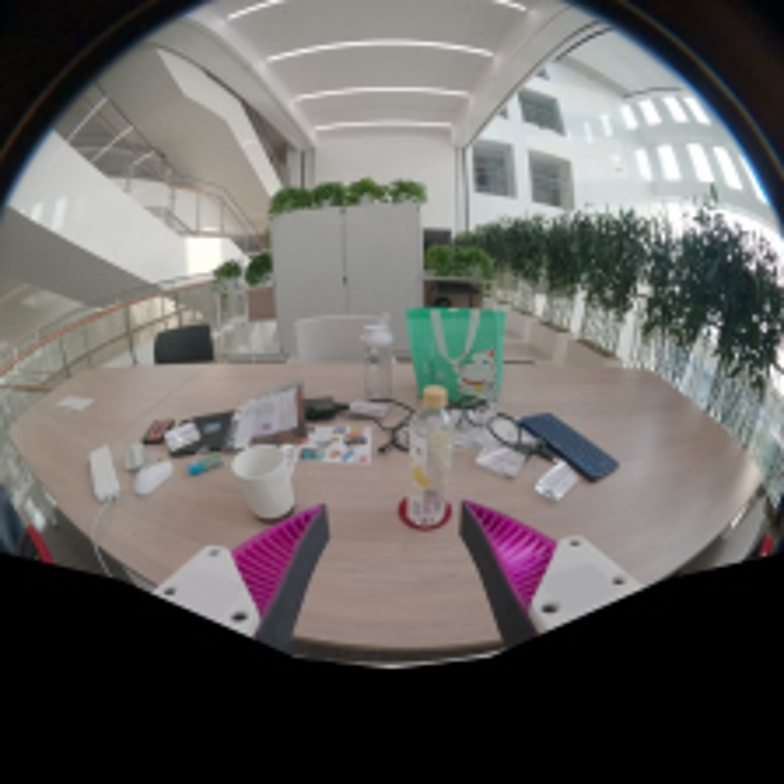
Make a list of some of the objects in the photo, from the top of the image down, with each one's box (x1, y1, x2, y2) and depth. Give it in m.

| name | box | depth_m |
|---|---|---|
| white cabinet | [270, 203, 424, 354] | 2.845 |
| green tote bag | [406, 308, 508, 402] | 0.781 |
| clear water bottle | [360, 315, 392, 402] | 0.779 |
| black chair | [154, 326, 214, 364] | 1.494 |
| clear water bottle | [406, 385, 455, 528] | 0.383 |
| black cable | [374, 399, 416, 455] | 0.677 |
| dark blue keyboard | [518, 413, 620, 480] | 0.624 |
| black cable | [486, 413, 556, 462] | 0.624 |
| sticker sheet | [301, 424, 371, 466] | 0.661 |
| white mug | [231, 444, 298, 522] | 0.469 |
| white computer mouse | [133, 462, 172, 494] | 0.464 |

